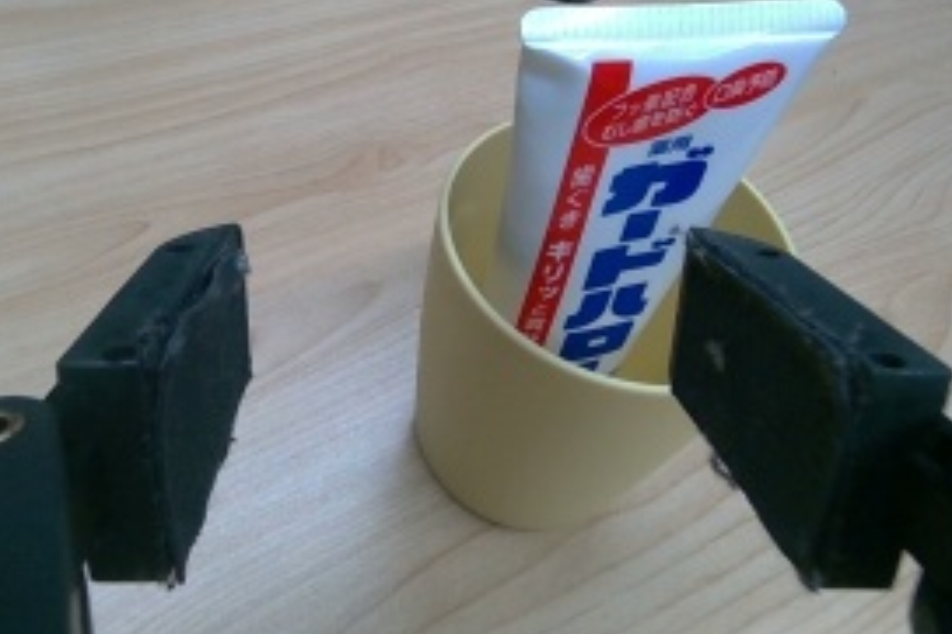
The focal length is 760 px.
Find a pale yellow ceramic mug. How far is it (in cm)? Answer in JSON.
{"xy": [544, 436], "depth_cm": 17.5}
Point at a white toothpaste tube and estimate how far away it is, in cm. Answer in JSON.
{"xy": [659, 85], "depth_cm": 13.4}
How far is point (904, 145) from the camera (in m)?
0.38
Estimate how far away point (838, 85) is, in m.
0.41
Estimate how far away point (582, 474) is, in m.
0.19
